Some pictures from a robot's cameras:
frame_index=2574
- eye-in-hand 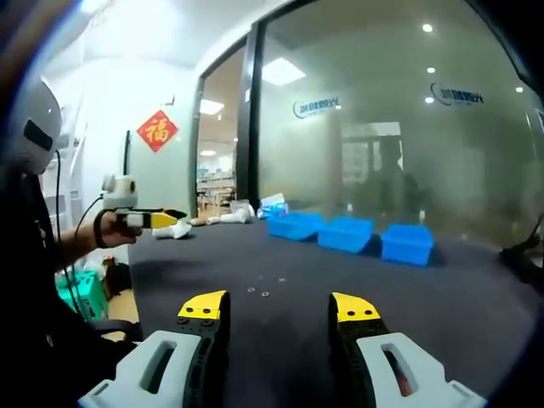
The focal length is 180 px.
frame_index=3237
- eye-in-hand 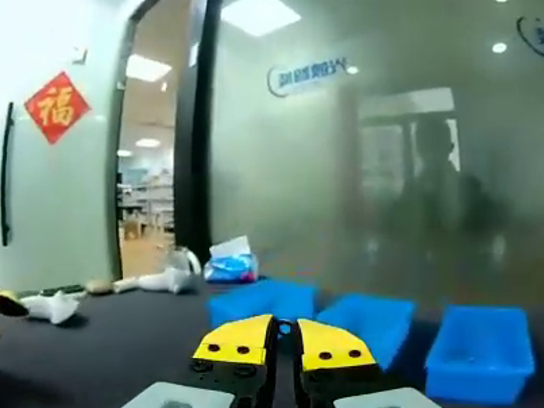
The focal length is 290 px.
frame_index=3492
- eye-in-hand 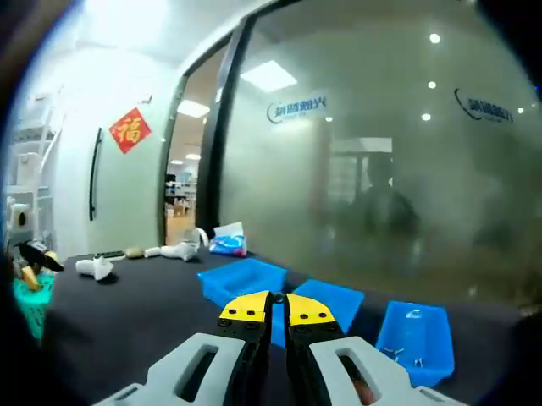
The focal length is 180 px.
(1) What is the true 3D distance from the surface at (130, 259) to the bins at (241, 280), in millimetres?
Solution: 374
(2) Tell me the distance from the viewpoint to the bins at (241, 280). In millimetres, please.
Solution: 412
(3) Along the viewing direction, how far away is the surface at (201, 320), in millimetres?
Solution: 246
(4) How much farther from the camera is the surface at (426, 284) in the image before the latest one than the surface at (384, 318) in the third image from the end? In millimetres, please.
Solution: 331
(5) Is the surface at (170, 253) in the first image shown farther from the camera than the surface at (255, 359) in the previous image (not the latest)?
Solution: Yes
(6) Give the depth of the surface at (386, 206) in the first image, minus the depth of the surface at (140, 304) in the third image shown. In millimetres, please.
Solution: 341
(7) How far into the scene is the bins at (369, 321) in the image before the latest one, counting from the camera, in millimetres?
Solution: 419
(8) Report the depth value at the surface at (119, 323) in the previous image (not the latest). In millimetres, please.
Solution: 425
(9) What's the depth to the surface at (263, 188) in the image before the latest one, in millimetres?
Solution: 775
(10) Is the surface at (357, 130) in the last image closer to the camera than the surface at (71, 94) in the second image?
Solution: Yes
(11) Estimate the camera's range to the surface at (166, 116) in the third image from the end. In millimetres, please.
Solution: 1361
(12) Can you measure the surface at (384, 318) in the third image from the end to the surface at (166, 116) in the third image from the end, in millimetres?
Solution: 2046
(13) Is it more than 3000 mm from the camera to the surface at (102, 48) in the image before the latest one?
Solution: No
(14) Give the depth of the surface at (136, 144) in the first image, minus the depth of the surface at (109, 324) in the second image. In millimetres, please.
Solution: 800
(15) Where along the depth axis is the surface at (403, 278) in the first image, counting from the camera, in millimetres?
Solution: 246
